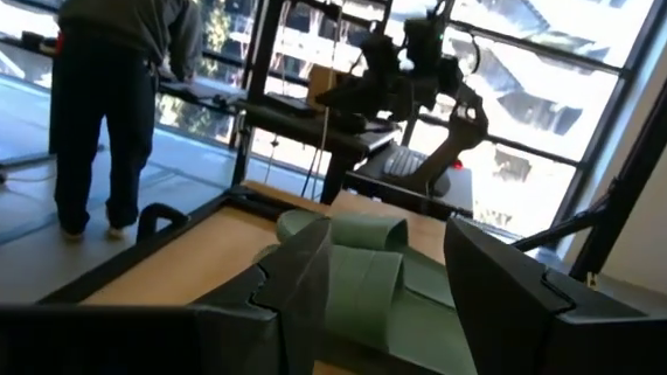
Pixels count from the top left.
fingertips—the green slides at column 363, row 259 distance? around 24 cm
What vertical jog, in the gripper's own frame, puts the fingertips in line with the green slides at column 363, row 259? down by 14 cm
